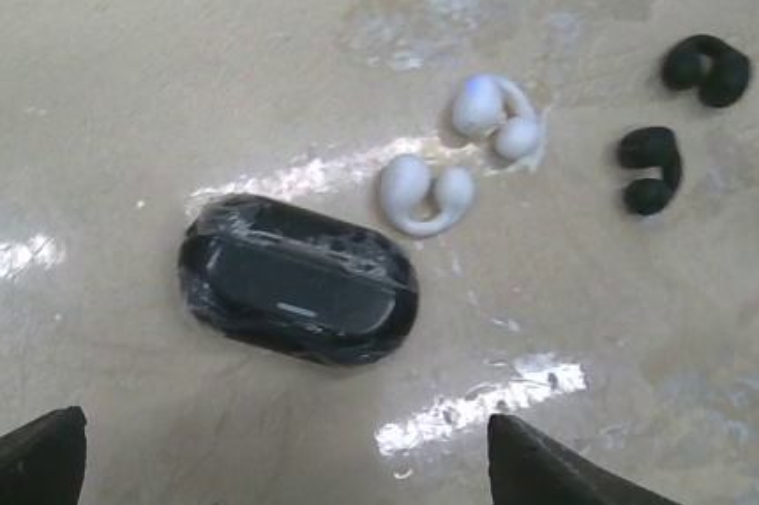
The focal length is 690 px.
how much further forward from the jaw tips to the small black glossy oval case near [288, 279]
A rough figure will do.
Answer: Approx. 5 centimeters.
